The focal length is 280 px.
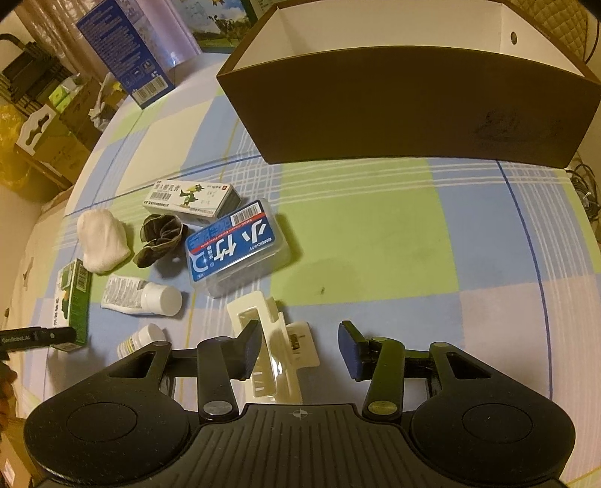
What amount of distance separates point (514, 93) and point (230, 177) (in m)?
0.295

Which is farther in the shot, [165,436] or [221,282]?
[221,282]

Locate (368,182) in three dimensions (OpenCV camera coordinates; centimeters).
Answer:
(6.3, -7.2, 24.6)

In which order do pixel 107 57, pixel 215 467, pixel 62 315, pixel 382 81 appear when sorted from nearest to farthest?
pixel 215 467 < pixel 382 81 < pixel 62 315 < pixel 107 57

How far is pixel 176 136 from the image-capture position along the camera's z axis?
1.251 ft

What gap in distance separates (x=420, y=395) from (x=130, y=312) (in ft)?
0.882

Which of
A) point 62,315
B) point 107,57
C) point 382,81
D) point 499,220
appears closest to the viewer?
point 382,81

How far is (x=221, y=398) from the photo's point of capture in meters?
0.062

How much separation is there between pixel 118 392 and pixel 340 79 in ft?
0.731

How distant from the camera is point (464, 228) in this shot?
0.662 ft

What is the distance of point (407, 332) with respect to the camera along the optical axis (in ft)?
0.604

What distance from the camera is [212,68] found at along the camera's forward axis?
18.49 inches

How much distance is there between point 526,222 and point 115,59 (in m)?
0.694

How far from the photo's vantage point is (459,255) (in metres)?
0.194

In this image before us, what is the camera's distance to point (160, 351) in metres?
0.082

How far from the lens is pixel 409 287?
19.7cm

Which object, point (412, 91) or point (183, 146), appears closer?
point (412, 91)

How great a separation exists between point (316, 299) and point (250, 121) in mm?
169

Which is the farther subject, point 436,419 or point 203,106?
point 203,106

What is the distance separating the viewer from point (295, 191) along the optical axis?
0.871 ft

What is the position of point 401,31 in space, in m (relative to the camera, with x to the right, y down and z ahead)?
(0.148, -0.337, 0.290)

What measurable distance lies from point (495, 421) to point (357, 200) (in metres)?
0.216

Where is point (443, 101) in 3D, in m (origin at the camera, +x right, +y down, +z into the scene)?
(0.112, -0.126, 0.174)
